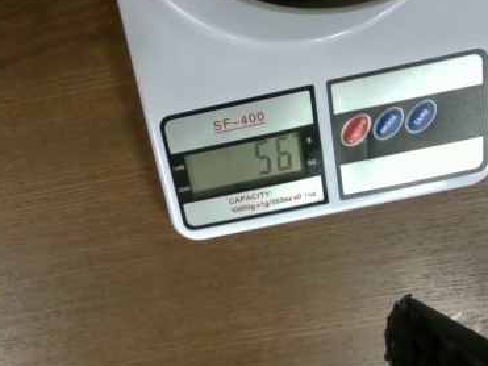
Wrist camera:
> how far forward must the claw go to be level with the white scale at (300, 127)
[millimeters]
Around 107 mm forward.
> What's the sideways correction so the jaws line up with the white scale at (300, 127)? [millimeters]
Probably 47 mm to the right.
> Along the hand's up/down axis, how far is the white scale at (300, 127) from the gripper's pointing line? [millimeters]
5 mm up.
